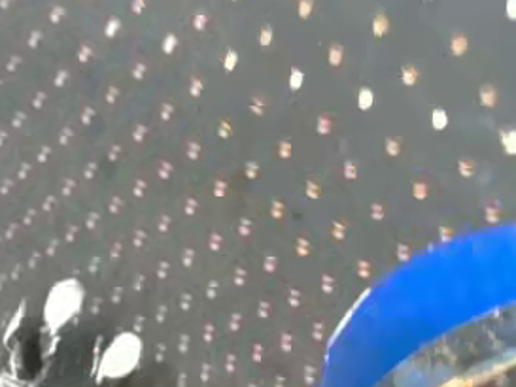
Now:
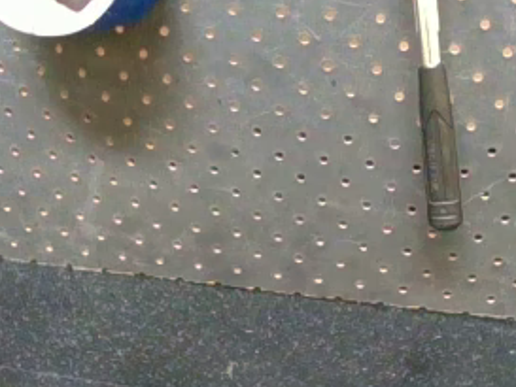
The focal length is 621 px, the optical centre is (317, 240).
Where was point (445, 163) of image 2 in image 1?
out of view
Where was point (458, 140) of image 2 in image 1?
out of view
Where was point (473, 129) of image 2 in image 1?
out of view
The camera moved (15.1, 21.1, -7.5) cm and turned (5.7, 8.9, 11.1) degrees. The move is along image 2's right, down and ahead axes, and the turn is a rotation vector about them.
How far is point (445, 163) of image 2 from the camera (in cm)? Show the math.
In image 1: out of view, so can't triangulate
Depth: about 33.0 cm
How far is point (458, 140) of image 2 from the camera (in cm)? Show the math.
In image 1: out of view, so can't triangulate
Depth: about 32.8 cm
